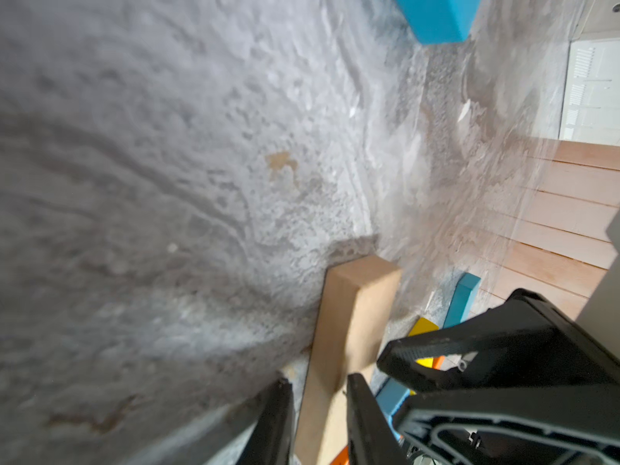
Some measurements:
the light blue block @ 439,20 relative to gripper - 3 centimeters right / 11 centimeters up / 2 centimeters forward.
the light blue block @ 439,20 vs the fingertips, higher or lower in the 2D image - Higher.
